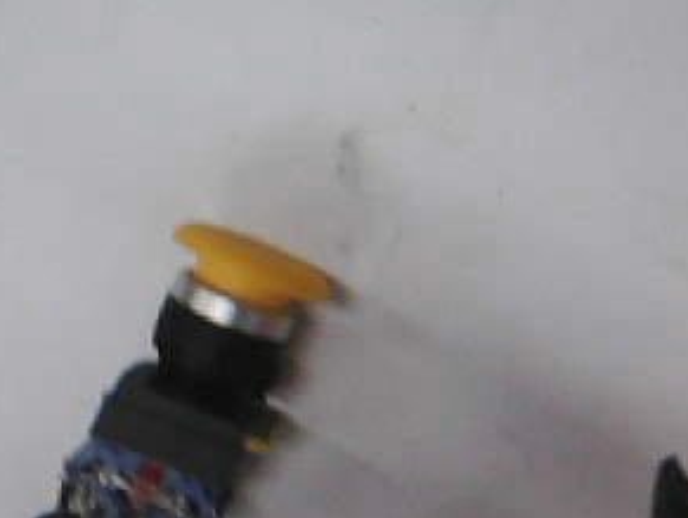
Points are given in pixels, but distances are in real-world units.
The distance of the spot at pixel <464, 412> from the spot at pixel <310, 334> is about forty-two millimetres.
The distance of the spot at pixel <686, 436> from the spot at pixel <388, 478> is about seventy-three millimetres.
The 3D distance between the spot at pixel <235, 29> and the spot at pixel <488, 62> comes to sixty-one millimetres.
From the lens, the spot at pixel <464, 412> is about two hundred eighty-one millimetres away.
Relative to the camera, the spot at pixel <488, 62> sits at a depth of two hundred seventy-seven millimetres.
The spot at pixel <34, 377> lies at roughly two hundred eighty-two millimetres from the camera.
